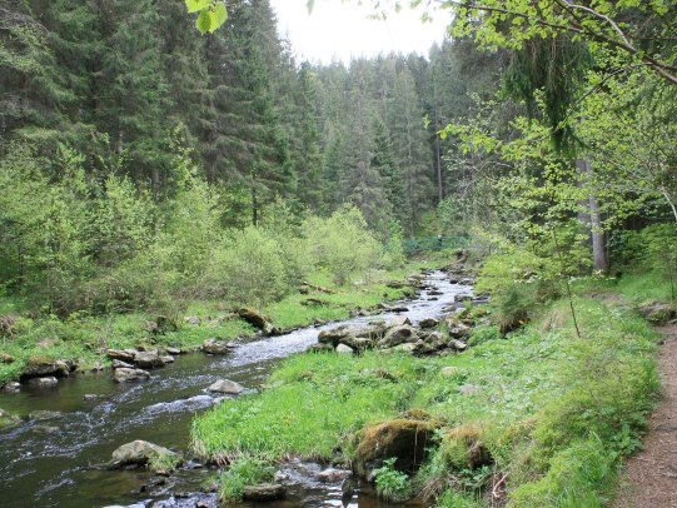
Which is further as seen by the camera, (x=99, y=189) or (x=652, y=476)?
(x=99, y=189)

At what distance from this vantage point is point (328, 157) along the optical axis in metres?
61.8

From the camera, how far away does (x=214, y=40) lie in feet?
123

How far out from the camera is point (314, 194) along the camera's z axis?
51.8 m

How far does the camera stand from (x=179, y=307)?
2104 centimetres

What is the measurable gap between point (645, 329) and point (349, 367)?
637 centimetres

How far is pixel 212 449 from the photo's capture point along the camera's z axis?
880cm

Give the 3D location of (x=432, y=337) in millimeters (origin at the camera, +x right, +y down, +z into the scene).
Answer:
(2802, 2484, 15921)

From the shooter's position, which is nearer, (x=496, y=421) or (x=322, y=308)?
(x=496, y=421)

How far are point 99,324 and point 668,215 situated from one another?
18171 millimetres

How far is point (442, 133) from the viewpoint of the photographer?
5728 millimetres

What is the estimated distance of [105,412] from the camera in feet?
37.4

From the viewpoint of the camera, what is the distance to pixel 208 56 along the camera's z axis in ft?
123

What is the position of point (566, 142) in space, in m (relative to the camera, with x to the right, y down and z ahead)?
(2.70, -1.33, 6.32)

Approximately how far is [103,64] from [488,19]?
25465mm

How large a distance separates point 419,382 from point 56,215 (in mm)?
13729

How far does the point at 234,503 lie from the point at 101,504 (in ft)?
5.90

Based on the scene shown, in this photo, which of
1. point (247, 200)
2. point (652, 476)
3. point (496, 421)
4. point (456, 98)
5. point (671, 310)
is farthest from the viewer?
point (456, 98)

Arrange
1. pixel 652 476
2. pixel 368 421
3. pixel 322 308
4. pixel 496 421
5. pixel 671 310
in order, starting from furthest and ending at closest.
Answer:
pixel 322 308, pixel 671 310, pixel 368 421, pixel 496 421, pixel 652 476

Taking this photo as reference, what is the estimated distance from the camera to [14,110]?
18.8 meters

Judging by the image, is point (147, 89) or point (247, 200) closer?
point (147, 89)

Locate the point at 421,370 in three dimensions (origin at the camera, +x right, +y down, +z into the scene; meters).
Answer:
(1.86, 2.64, 12.03)

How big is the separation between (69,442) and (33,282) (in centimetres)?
1023
